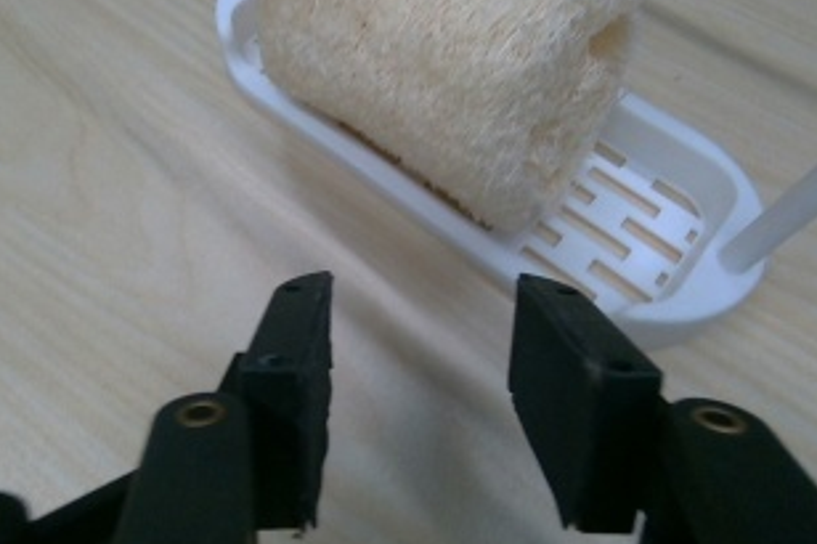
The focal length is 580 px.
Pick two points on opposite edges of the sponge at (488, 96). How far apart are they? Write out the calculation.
Real span: about 7.9 cm
Opposite edges: (293, 96), (616, 96)
Span in pixels = 616 - 293 = 323 px
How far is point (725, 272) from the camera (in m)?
0.13
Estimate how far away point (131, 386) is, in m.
0.13
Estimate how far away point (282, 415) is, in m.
0.07
